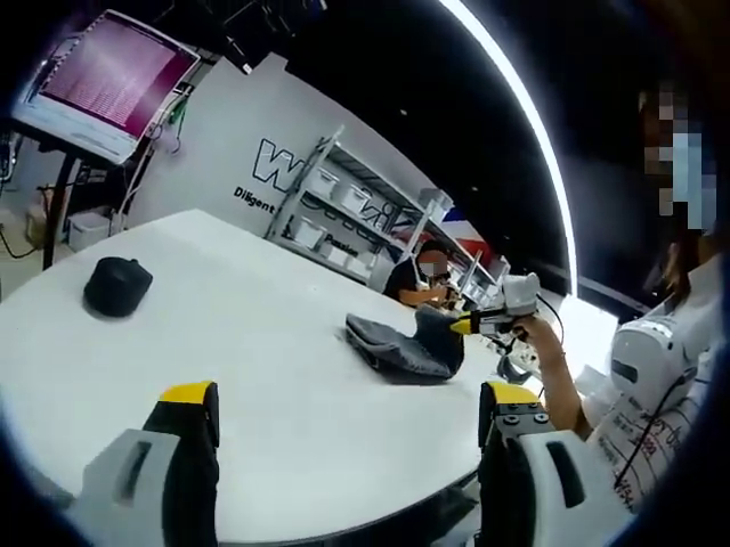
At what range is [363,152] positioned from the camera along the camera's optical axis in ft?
9.85

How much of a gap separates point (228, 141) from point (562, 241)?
17.960ft

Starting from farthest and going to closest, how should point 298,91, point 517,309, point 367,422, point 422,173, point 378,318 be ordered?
point 422,173 > point 298,91 > point 378,318 > point 517,309 > point 367,422

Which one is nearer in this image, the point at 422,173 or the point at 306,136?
the point at 306,136

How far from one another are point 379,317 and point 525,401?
0.70 m

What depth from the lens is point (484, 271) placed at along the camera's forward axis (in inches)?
173.43

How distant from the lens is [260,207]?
249.4cm

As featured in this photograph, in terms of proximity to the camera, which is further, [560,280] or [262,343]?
[560,280]

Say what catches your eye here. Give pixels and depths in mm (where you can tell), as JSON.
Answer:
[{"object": "black cap", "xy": [118, 285]}, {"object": "person", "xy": [645, 452]}, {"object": "screen", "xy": [103, 71]}, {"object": "table", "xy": [228, 376], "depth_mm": 175}, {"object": "towel", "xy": [408, 353]}]

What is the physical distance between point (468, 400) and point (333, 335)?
11.83 inches

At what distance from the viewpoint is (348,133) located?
2818 millimetres

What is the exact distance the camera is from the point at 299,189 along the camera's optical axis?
2.53 metres

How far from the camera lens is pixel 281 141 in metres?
2.38

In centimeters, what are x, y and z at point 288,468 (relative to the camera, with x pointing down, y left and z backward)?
(12.9, 4.7, -11.6)

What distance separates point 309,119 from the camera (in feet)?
8.11

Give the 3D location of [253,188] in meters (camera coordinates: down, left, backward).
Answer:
(-0.975, 1.168, -2.389)

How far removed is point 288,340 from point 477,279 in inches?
205.98

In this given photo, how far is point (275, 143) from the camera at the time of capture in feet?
7.69
